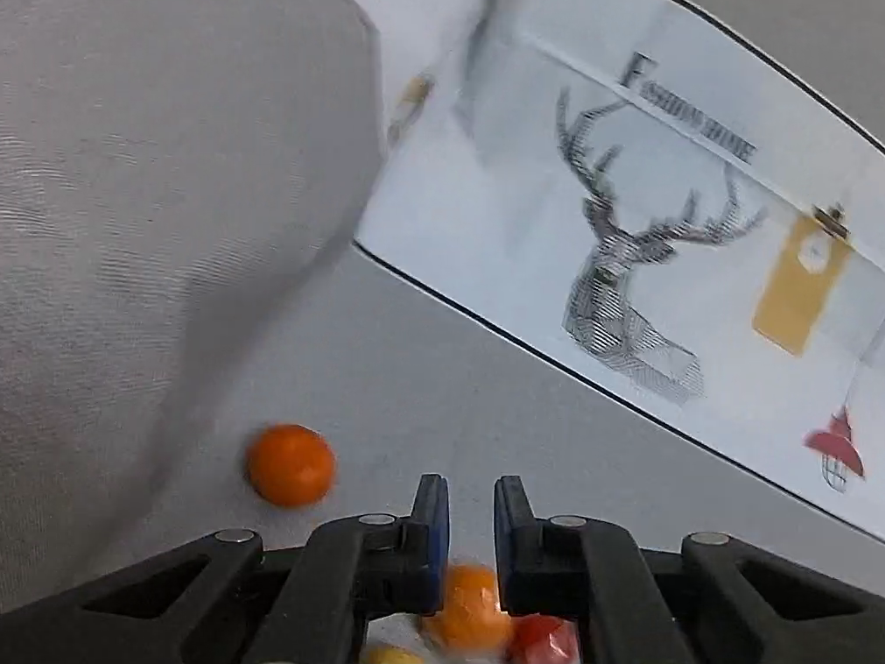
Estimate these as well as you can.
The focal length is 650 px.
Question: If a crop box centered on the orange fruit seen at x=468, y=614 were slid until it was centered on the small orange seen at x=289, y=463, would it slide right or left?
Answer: left

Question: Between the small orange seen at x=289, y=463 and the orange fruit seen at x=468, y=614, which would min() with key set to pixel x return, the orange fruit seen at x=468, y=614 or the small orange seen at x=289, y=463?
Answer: the small orange

